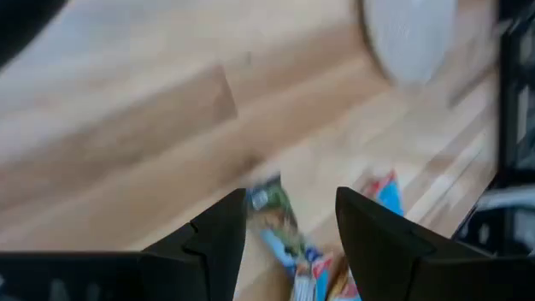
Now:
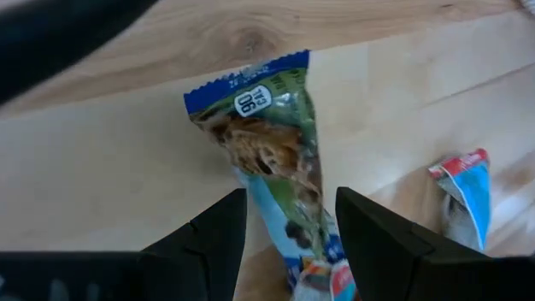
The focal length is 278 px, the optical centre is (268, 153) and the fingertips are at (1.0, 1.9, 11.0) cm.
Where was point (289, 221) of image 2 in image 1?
[285, 245]
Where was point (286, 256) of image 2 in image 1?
[286, 265]
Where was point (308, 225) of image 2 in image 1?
[295, 245]
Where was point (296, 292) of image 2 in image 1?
[295, 284]
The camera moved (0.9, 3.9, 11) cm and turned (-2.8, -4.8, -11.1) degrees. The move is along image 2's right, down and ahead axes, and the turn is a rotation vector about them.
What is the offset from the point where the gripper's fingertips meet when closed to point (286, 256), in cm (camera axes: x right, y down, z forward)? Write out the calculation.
Match in image 1: (286, 265)
Lens distortion: small
Corrected for the turn = (286, 265) rotated by (2.8, 4.8, 11.1) degrees = (288, 254)
Parallax in x = 288 - 286 = 2 px, too small to triangulate
Estimated depth ≈ 13.3 cm
Right of the camera = (x - centre x) * depth / focal length = (286 - 268) * 13.3 / 278 = 0.9 cm
Down from the camera = (y - centre y) * depth / focal length = (256 - 153) * 13.3 / 278 = 4.9 cm
Offset = (right, down, depth) - fingertips = (0.9, 4.9, 13.3) - (1.0, 1.9, 11.0) = (-0.1, 3.0, 2.3) cm
Is that point where the fingertips would close? no
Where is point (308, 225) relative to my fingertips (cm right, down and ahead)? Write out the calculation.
Match in image 1: (295, 245)
Lens distortion: small, but there's too little parallax to triangulate reliably
Estimated depth ≈ 11.6 cm
Right of the camera = (x - centre x) * depth / focal length = (308 - 268) * 11.6 / 278 = 1.7 cm
Down from the camera = (y - centre y) * depth / focal length = (225 - 153) * 11.6 / 278 = 3.0 cm
Offset = (right, down, depth) - fingertips = (1.7, 3.0, 11.6) - (1.0, 1.9, 11.0) = (0.7, 1.1, 0.6) cm
Is that point where the fingertips would close? maybe
